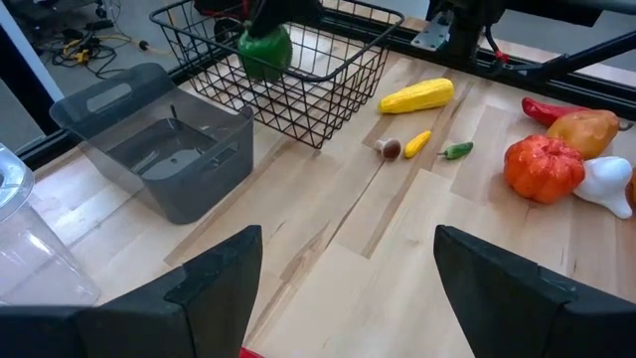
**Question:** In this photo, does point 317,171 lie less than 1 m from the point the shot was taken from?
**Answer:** Yes

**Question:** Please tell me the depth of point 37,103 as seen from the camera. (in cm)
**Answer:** 144.2 cm

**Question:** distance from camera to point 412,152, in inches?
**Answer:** 16.7 in

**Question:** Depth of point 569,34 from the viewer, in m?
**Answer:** 0.744 m

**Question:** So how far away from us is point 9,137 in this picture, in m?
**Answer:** 1.672 m

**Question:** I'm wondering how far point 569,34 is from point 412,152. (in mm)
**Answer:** 641 mm

